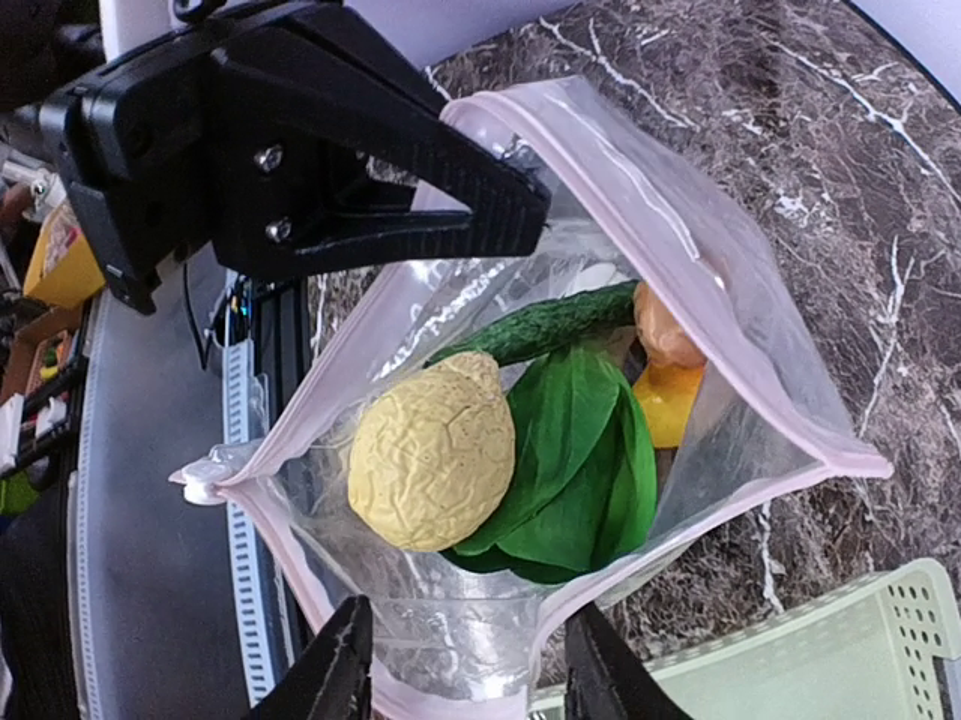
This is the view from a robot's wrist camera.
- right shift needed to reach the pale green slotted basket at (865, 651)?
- Yes
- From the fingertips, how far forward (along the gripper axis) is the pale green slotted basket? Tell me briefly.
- It's 0.061 m.
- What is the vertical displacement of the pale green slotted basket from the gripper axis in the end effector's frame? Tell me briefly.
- Jog 0.180 m down.
